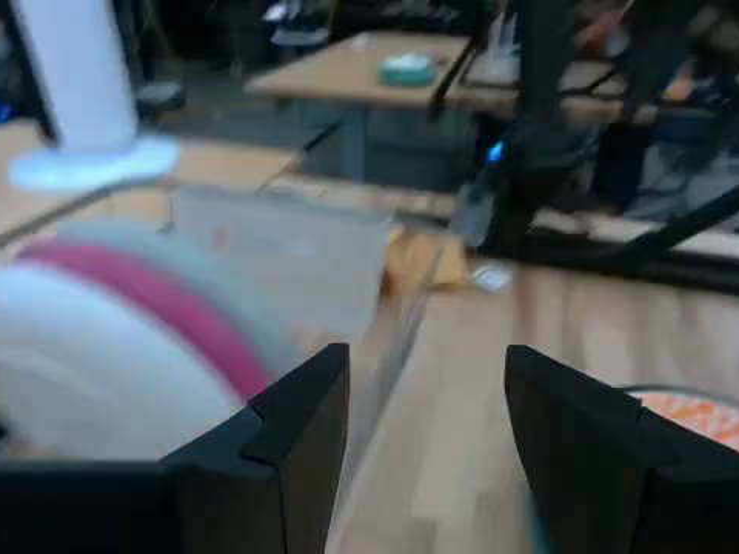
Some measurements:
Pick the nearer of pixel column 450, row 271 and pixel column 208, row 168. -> Pixel column 450, row 271.
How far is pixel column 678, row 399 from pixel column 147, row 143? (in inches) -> 40.0 inches.
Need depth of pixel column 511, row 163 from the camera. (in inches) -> 22.4 inches.
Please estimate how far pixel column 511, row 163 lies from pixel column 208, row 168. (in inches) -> 23.9 inches.
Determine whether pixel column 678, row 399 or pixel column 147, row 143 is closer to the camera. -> Pixel column 678, row 399.
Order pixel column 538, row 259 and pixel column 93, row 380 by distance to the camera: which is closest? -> Pixel column 93, row 380.
